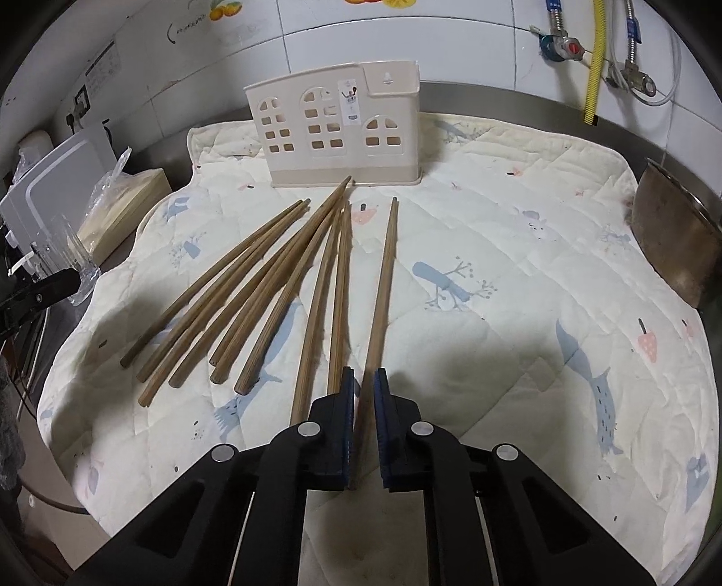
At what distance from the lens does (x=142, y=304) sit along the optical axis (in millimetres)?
210

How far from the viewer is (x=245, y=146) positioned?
36.0 centimetres

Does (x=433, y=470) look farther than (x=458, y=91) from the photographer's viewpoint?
No

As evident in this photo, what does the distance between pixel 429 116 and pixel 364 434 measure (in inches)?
14.69

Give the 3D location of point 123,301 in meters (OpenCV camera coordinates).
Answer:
(-0.255, -0.006, 0.218)

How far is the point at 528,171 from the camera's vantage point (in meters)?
0.29

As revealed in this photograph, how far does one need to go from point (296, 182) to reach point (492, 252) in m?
0.24

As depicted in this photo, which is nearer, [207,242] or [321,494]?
[321,494]

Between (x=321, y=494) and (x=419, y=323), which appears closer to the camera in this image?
(x=321, y=494)

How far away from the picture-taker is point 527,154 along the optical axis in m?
0.29

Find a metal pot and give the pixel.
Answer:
(673, 244)

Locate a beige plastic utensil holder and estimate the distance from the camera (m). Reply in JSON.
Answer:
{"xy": [339, 131], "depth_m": 0.248}

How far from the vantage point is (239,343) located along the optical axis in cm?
16.6

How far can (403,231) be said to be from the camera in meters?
0.23

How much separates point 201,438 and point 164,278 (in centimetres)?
18.4

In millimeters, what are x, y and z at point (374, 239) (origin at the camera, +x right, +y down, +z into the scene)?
(12, -54, 222)

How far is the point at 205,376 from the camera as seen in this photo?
15.4 cm

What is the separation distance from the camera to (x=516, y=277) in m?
0.18

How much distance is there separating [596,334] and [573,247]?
0.324 feet
